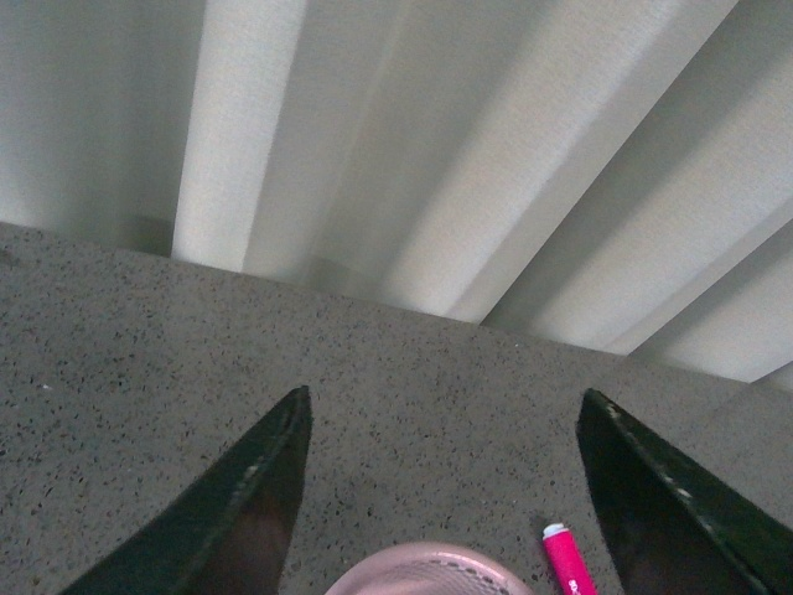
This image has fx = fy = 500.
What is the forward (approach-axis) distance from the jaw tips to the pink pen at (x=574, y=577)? Approx. 0.077 meters.
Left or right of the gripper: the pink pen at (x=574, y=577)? Right.
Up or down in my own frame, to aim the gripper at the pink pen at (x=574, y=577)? Down.
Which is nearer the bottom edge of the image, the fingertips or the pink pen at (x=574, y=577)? The pink pen at (x=574, y=577).
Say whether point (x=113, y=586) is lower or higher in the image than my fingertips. Lower.
